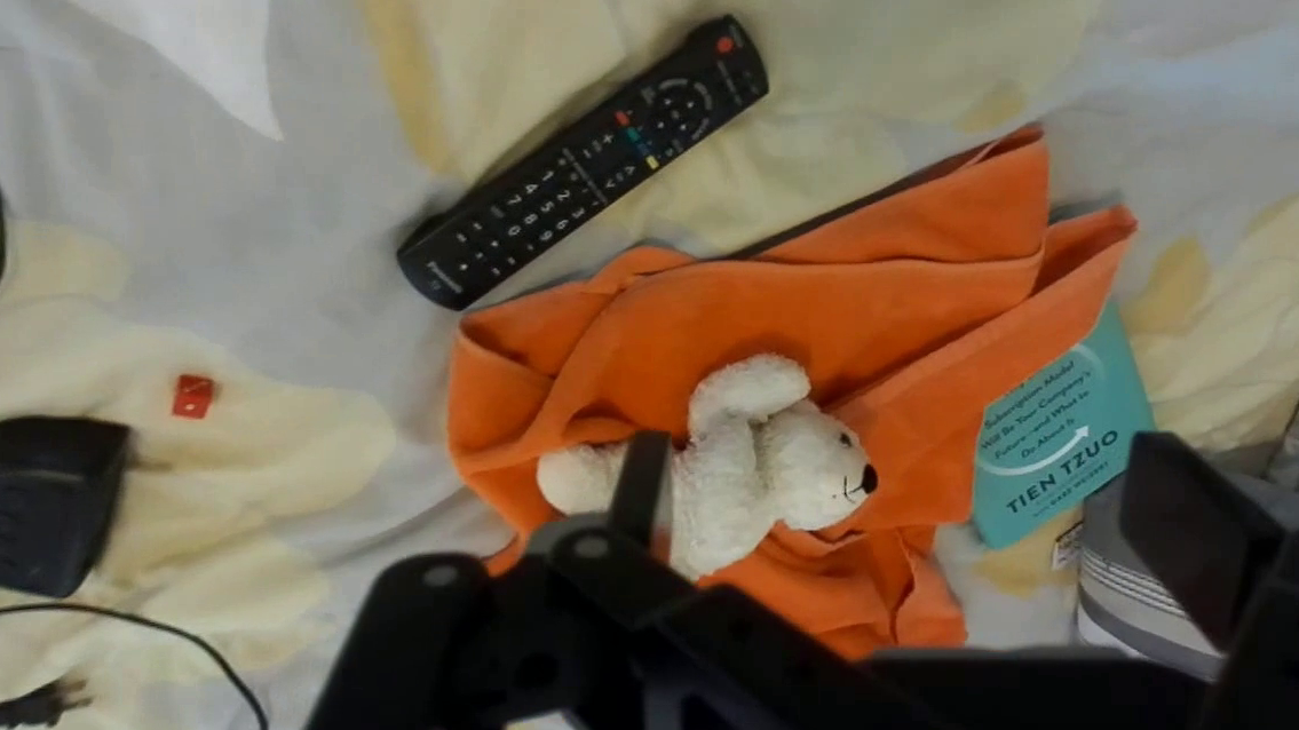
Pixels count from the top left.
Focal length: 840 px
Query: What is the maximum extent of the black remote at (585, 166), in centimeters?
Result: 21.8 centimeters.
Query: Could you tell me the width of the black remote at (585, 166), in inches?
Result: 1.9 inches.
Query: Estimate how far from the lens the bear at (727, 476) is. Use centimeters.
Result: 45.5 centimeters.
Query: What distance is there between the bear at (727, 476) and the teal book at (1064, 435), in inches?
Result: 12.1 inches.
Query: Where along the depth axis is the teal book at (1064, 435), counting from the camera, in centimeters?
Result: 63.0 centimeters.
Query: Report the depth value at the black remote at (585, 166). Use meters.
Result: 0.440 meters.
